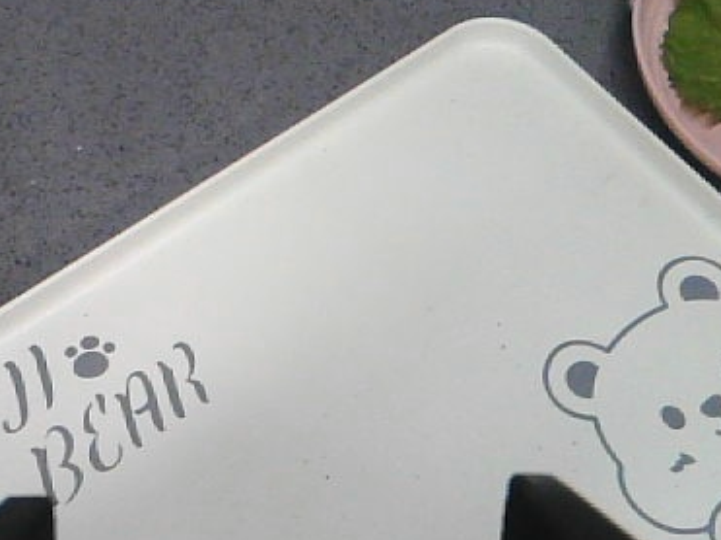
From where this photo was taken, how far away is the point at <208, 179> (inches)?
I'd say 17.3 in.
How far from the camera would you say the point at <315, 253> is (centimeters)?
43.5 cm or so.
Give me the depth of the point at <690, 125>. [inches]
Depth: 19.0 in.
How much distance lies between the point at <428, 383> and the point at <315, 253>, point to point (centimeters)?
The distance is about 7.8 cm.
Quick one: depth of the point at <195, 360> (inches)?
Around 16.0 in.
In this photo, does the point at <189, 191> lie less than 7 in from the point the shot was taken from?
Nope
